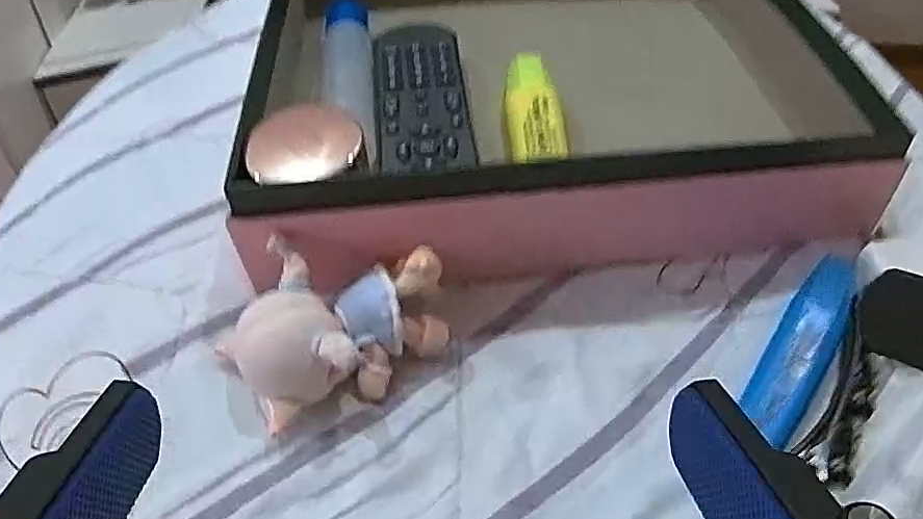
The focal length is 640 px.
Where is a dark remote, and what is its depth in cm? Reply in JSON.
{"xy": [425, 96], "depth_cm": 29.9}
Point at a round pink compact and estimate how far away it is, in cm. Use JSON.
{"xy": [305, 143], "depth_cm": 23.1}
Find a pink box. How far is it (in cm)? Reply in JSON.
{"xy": [561, 214], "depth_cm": 22.3}
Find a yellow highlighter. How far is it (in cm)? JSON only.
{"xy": [536, 107], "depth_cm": 28.8}
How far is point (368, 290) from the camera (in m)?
0.219
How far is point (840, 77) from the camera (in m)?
0.253
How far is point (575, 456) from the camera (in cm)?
19.3
